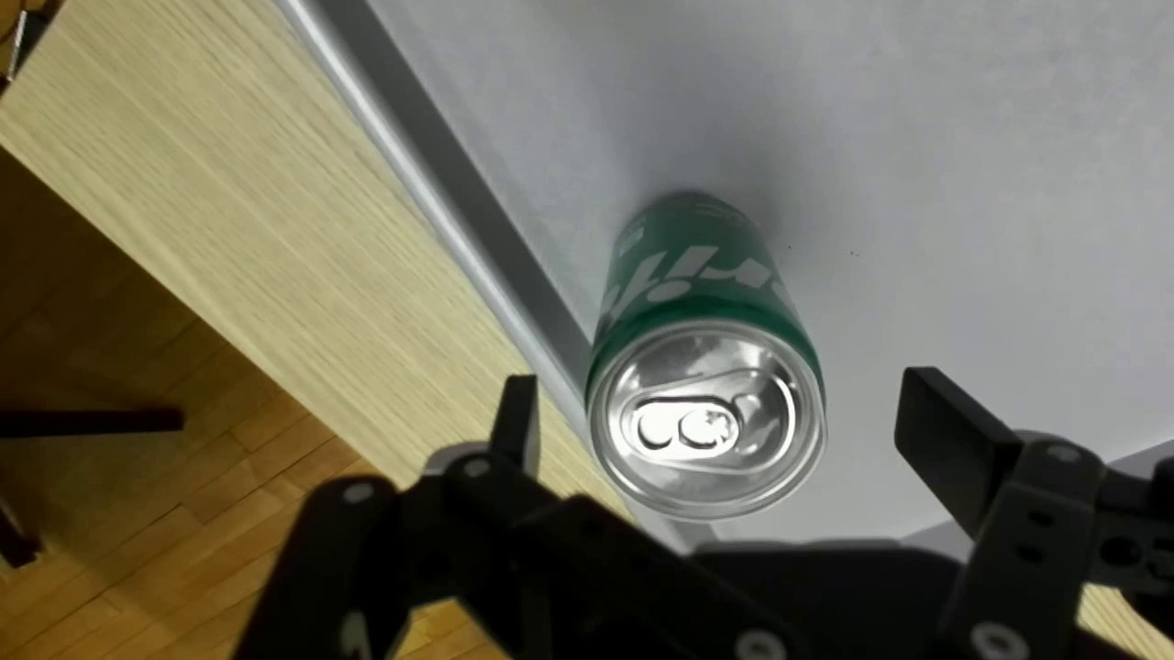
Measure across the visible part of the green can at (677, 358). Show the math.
Real span ≈ 4.9 cm
Edge pixels: (589, 370), (810, 341)
Span in pixels = sqrt((810 - 589)^2 + (370 - 341)^2) = 223 px
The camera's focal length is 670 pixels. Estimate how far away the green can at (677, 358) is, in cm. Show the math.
Depth = focal length * real span / span in pixels = 670 * 4.9 / 223 = 14.7 cm
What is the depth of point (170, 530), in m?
1.306
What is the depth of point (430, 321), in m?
0.265
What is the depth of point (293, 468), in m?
1.218
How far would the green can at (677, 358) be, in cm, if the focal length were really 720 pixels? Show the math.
Depth = focal length * real span / span in pixels = 720 * 4.9 / 223 = 15.8 cm
